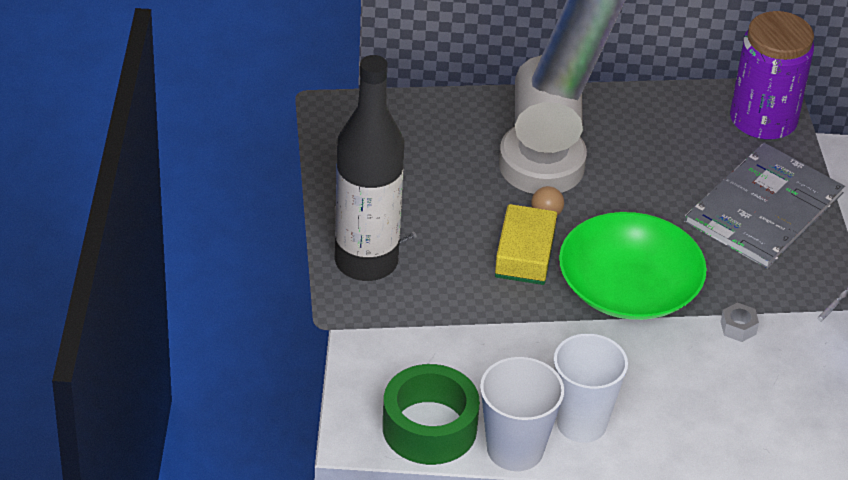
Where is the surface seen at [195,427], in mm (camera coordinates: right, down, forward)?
(-333, 274, 3229)

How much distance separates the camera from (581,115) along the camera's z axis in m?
2.651

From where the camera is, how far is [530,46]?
3189 millimetres

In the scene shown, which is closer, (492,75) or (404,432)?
(404,432)

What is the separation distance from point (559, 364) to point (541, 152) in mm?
374

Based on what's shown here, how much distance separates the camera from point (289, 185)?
11.826 ft

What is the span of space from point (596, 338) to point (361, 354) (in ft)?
0.920

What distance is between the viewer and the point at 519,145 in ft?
8.936

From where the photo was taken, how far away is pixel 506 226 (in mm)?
2625

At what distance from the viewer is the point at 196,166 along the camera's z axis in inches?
142.79

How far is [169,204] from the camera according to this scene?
356.0 centimetres

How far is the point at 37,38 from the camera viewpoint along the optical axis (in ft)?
12.601

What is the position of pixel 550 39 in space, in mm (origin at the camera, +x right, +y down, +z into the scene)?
(149, -237, 2611)

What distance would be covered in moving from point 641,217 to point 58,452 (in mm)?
1010

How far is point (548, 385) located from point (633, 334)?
0.207 m

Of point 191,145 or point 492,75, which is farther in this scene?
point 191,145

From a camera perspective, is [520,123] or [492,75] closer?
[520,123]
